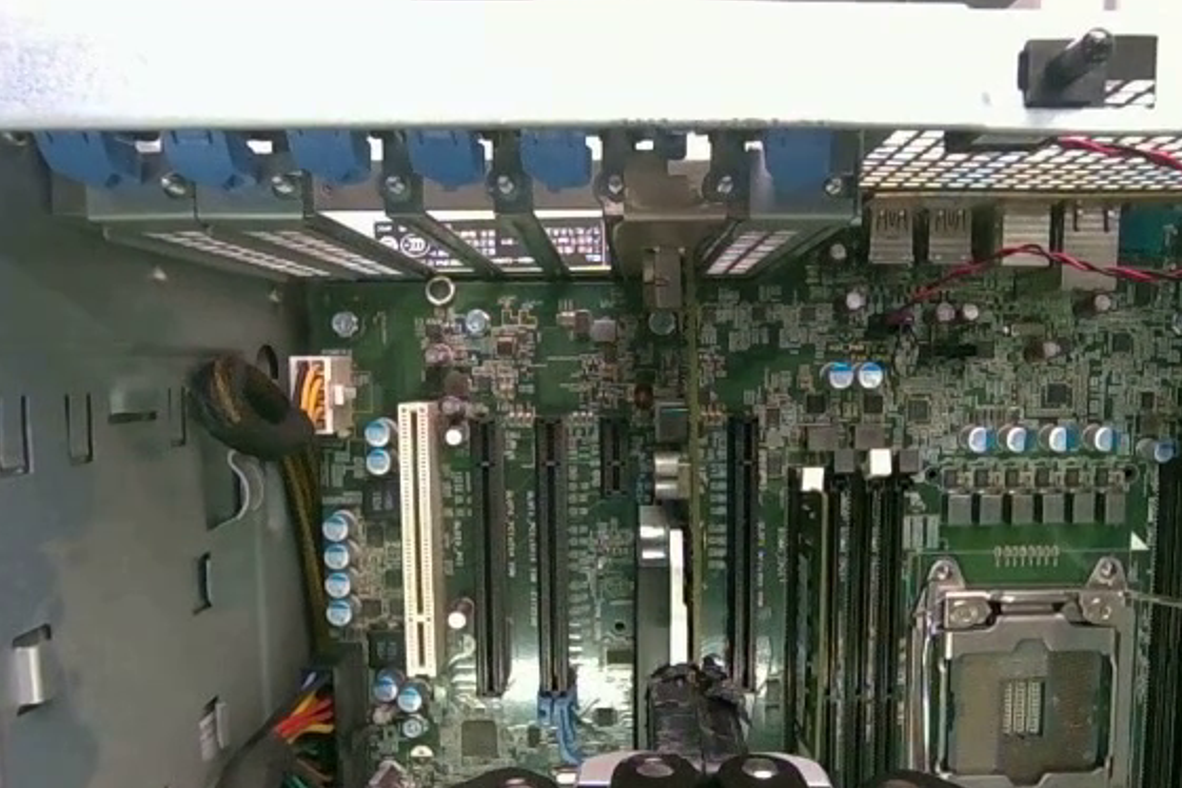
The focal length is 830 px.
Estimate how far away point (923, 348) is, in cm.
26.4
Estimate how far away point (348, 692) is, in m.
0.255
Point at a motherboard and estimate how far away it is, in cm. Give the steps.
Location: (824, 489)
Endpoints: (325, 527), (1170, 527)
Apparent size = 1170 − 325 = 845 px
Real size ≈ 27.5 cm
Depth = focal length × real size / apparent size = 830 × 27.5 / 845 = 27.0 cm
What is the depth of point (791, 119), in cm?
11.4
